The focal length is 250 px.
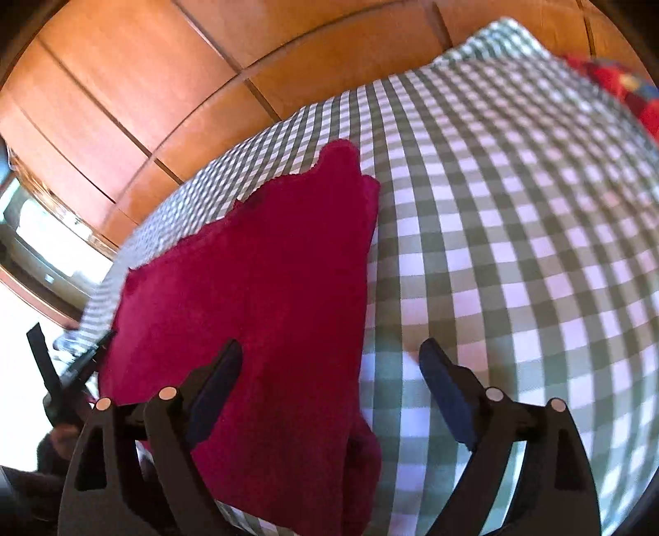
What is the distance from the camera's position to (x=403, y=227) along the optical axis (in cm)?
19.2

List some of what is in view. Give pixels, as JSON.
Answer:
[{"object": "checked pillow", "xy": [502, 41]}, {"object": "red patterned cloth", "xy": [618, 83]}]

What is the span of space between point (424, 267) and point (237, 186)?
0.32 meters

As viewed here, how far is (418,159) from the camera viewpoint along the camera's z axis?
0.722ft

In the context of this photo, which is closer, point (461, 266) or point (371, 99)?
point (461, 266)

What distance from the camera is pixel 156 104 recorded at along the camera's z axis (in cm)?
39.3

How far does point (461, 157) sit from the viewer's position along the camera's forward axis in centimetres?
19.9

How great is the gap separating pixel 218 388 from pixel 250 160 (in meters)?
0.40

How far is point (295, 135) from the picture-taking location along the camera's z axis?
35.6 cm

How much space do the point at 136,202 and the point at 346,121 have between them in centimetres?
83.9

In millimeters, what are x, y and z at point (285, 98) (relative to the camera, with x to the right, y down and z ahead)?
(-87, -357, 412)

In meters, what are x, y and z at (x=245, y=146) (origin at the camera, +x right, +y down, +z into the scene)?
(-0.168, -0.261, 0.441)

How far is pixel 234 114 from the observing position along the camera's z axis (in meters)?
0.45

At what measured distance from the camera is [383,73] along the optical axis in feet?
1.13

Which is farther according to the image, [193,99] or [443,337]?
[193,99]

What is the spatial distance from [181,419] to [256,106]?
55.6 cm

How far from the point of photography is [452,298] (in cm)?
14.9

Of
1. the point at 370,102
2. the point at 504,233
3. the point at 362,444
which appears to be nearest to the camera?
the point at 362,444
